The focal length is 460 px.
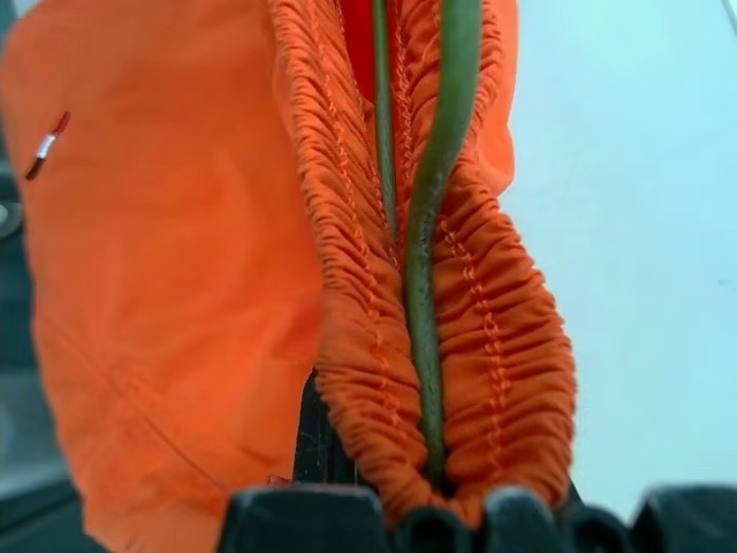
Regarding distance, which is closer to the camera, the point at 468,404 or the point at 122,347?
the point at 468,404

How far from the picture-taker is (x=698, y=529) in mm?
52

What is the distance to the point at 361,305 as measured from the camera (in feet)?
0.238

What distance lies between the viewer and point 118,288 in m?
0.192

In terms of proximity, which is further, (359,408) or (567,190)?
(567,190)

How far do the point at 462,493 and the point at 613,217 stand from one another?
0.757 feet

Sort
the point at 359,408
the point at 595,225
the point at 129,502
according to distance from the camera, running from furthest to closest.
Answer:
1. the point at 595,225
2. the point at 129,502
3. the point at 359,408

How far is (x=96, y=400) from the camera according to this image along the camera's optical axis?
0.620 feet

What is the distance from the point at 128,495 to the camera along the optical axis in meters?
0.176

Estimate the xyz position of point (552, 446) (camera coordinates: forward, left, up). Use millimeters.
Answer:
(79, -33, -30)

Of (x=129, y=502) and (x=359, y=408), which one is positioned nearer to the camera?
(x=359, y=408)

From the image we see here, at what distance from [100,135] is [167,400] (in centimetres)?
12.1

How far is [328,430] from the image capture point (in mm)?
72

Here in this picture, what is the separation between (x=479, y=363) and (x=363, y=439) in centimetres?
2.3

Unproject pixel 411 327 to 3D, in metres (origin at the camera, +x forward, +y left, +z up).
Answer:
(0.075, -0.008, -0.009)

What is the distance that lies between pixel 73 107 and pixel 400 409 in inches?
8.30

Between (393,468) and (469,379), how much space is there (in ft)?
0.062

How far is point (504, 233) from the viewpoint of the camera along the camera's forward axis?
0.073 m

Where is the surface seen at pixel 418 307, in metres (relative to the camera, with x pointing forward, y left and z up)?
(0.075, -0.009, -0.005)

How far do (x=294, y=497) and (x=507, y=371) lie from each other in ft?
0.133

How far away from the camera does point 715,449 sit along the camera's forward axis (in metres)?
0.249

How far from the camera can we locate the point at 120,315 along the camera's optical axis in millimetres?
189

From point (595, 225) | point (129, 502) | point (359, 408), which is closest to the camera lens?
point (359, 408)
